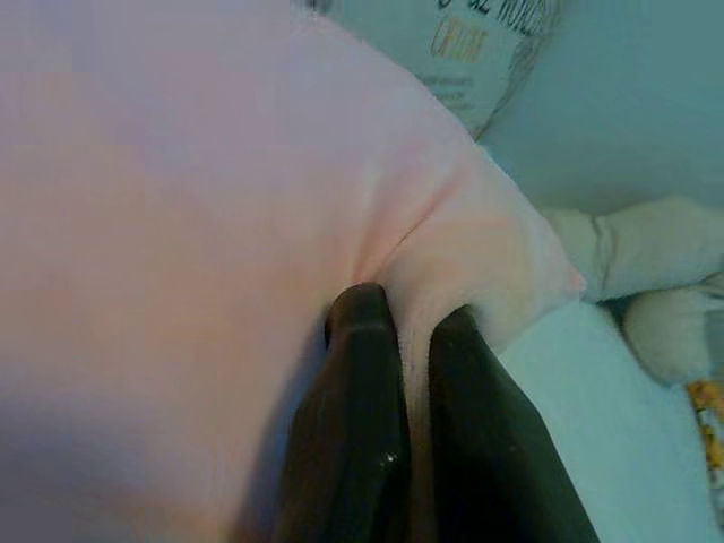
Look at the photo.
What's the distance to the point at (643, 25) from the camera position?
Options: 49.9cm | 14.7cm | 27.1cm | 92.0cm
92.0cm
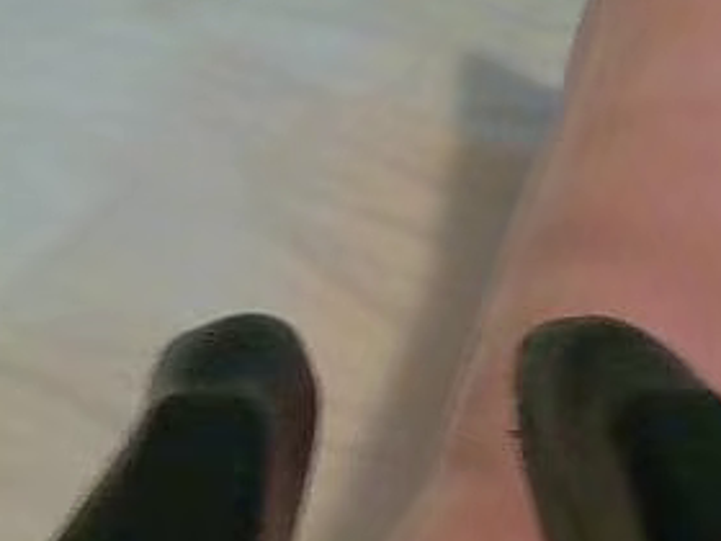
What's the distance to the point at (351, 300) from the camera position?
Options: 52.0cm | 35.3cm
35.3cm
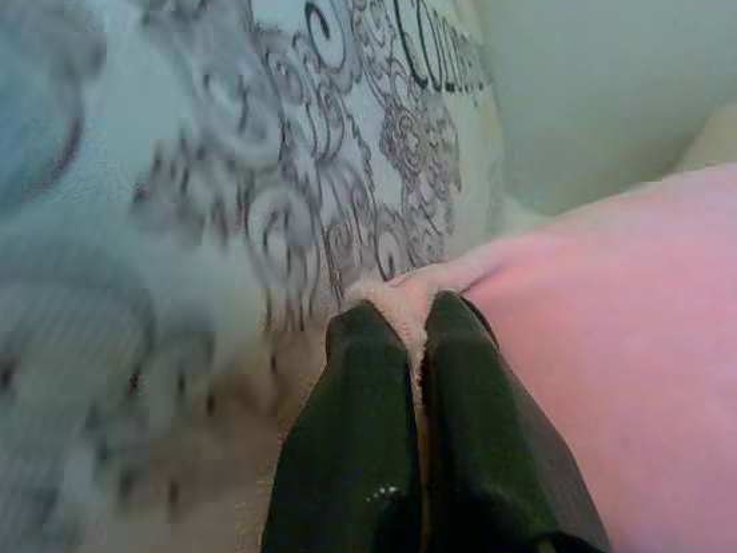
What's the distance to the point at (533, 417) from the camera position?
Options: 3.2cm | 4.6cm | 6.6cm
6.6cm
